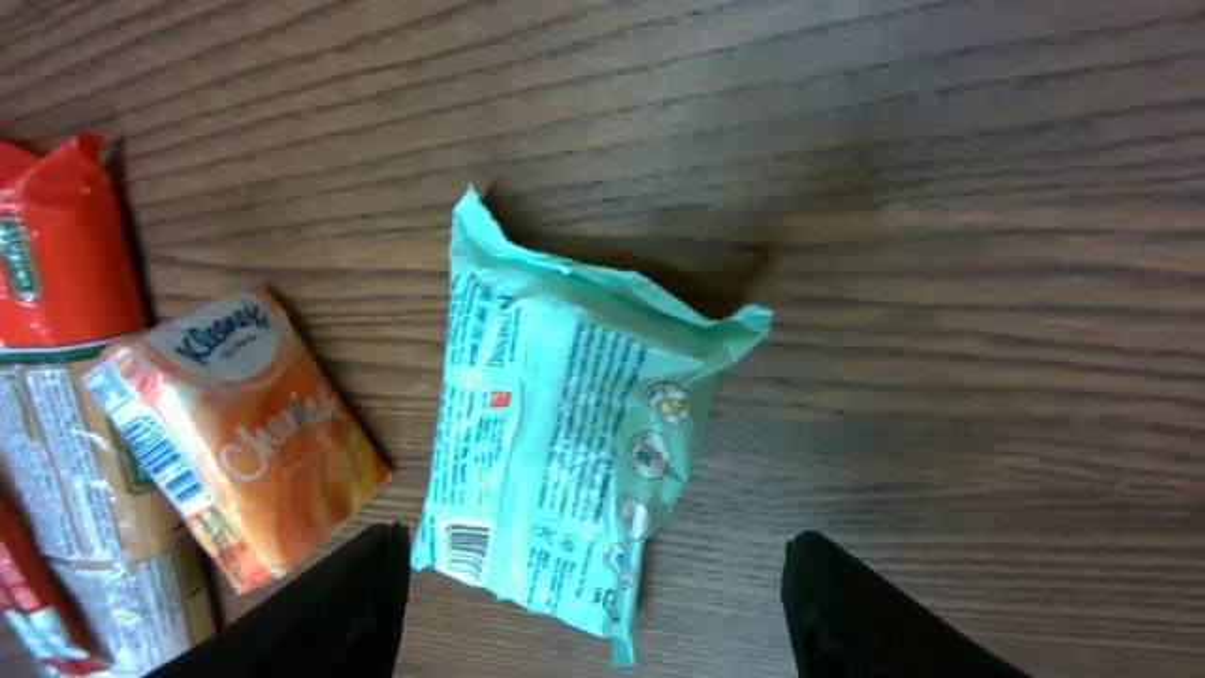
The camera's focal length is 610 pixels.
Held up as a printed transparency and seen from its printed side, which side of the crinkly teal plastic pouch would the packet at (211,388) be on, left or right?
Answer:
Left.
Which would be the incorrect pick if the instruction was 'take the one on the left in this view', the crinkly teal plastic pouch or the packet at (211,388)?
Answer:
The crinkly teal plastic pouch.
